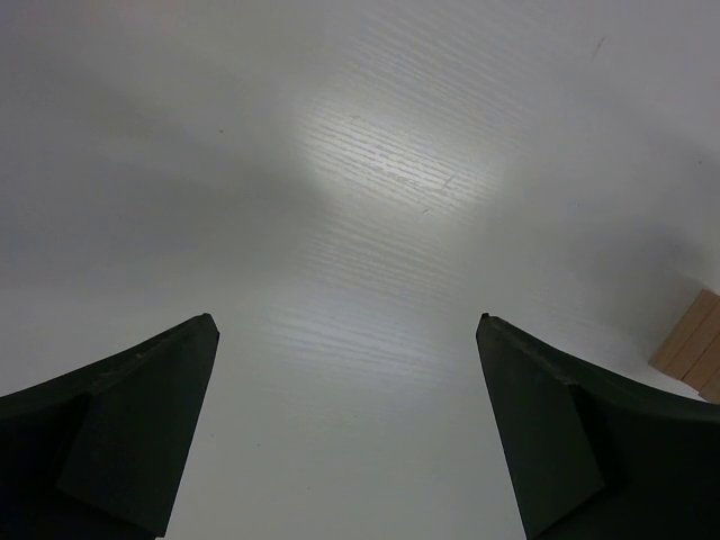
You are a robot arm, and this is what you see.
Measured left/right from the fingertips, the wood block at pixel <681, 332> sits 26.4 centimeters right.
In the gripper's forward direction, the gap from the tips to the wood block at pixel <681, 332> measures 10.5 centimeters.
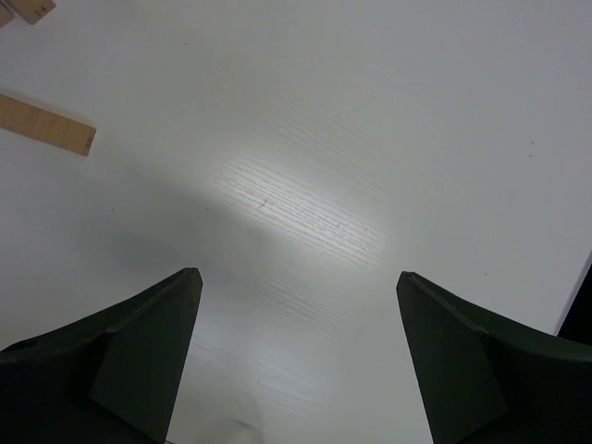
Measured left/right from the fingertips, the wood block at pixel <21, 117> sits 21.6 centimeters left.
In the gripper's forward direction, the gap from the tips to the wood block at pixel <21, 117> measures 17.1 centimeters.
